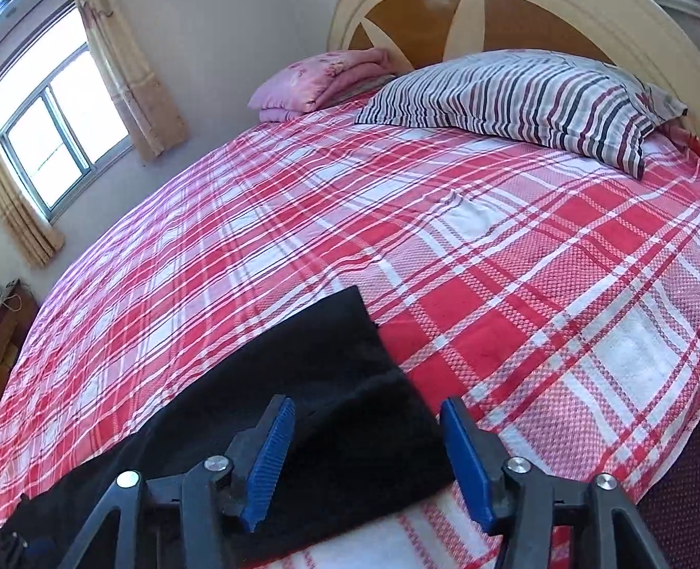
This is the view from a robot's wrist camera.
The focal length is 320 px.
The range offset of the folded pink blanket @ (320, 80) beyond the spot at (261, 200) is 38 centimetres.
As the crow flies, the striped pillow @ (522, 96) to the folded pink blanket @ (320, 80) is 79 centimetres.
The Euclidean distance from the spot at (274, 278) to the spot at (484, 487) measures 28 centimetres.
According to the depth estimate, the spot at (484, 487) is 6 centimetres from the camera.
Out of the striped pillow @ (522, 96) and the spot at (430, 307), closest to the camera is the spot at (430, 307).
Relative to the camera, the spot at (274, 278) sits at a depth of 32 centimetres.
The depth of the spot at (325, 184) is 49 centimetres.
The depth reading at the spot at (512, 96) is 35 centimetres.
